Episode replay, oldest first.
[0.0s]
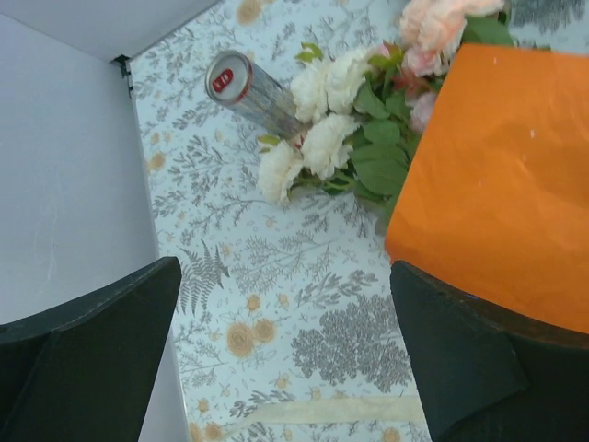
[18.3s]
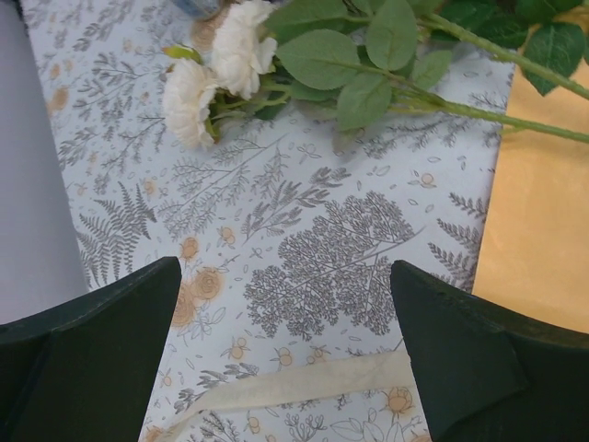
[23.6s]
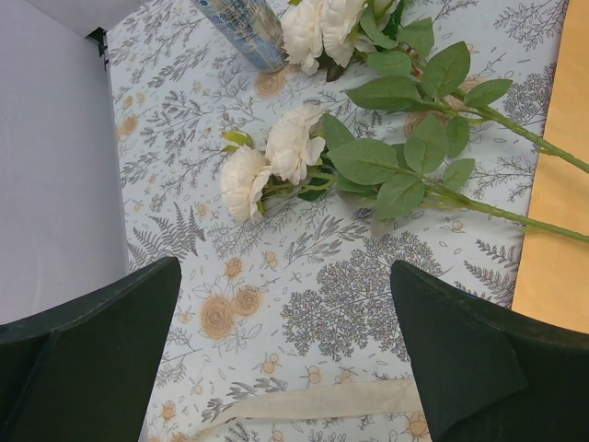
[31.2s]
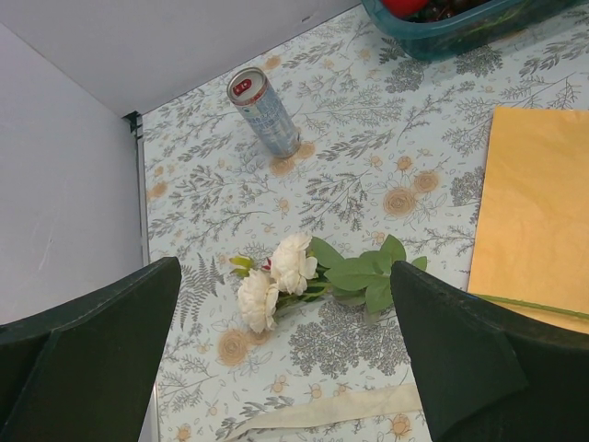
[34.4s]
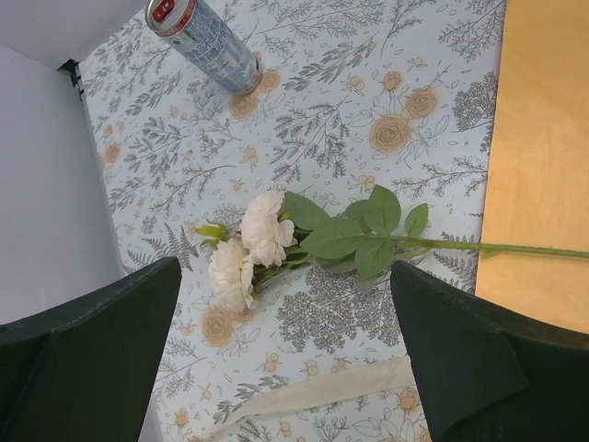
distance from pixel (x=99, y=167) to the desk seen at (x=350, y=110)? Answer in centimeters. A straight line from pixel (x=99, y=167) to the desk seen at (x=350, y=110) would be 38.4 cm long.
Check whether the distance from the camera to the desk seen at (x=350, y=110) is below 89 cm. yes
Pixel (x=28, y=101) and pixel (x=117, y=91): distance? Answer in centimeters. As the crow flies, pixel (x=28, y=101) to pixel (x=117, y=91) is 13.1 cm.
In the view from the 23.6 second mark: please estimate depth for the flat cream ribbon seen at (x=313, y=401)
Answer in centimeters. Looking through the camera, the flat cream ribbon seen at (x=313, y=401) is about 32.1 cm away.
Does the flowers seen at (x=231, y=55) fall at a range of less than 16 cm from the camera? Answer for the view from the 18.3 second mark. no
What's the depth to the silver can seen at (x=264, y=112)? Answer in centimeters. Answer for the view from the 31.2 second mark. The scene depth at the silver can seen at (x=264, y=112) is 44.8 cm.
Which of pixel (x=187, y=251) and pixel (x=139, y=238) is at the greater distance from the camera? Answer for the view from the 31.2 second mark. From the camera's viewpoint, the farther of pixel (x=187, y=251) and pixel (x=139, y=238) is pixel (x=139, y=238).
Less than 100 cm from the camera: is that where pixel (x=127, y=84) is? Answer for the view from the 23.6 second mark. yes
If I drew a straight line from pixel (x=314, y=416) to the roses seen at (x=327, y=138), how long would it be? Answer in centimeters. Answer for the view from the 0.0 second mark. From pixel (x=314, y=416) to the roses seen at (x=327, y=138) it is 32.4 cm.
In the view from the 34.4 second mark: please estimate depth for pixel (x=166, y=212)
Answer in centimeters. From the lens, pixel (x=166, y=212) is about 46.5 cm away.
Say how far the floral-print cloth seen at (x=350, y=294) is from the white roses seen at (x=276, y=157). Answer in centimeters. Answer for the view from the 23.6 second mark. A string stretched from the floral-print cloth seen at (x=350, y=294) to the white roses seen at (x=276, y=157) would measure 13.9 cm.
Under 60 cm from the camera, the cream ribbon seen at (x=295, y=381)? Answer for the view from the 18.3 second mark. yes
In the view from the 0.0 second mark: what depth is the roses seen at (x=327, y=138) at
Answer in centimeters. The roses seen at (x=327, y=138) appear at a camera distance of 38.1 cm.
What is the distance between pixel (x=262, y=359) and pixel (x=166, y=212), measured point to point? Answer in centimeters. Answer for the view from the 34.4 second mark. The distance separating pixel (x=262, y=359) and pixel (x=166, y=212) is roughly 22.1 cm.
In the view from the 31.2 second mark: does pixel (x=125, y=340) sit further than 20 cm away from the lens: no
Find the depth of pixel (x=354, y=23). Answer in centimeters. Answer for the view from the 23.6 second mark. Relative to the camera, pixel (x=354, y=23) sits at a depth of 30.6 cm.
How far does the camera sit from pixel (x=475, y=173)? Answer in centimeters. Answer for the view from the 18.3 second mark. Pixel (x=475, y=173) sits 24.5 cm from the camera.
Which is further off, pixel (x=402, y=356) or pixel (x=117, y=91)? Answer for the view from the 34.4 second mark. Comparing how far pixel (x=402, y=356) and pixel (x=117, y=91) are from the camera, the farther is pixel (x=117, y=91).
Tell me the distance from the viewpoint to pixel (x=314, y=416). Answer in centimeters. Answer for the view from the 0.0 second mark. The distance from the camera to pixel (x=314, y=416) comes out to 43.0 cm.
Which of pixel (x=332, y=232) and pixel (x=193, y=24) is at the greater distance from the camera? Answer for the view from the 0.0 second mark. Of the two, pixel (x=332, y=232) and pixel (x=193, y=24), the farther is pixel (x=193, y=24).
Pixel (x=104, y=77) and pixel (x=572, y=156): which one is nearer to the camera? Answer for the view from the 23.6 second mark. Out of pixel (x=104, y=77) and pixel (x=572, y=156), closest to the camera is pixel (x=572, y=156).
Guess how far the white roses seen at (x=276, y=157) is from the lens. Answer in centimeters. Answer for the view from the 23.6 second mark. The distance between the lens and the white roses seen at (x=276, y=157) is 31.6 cm.
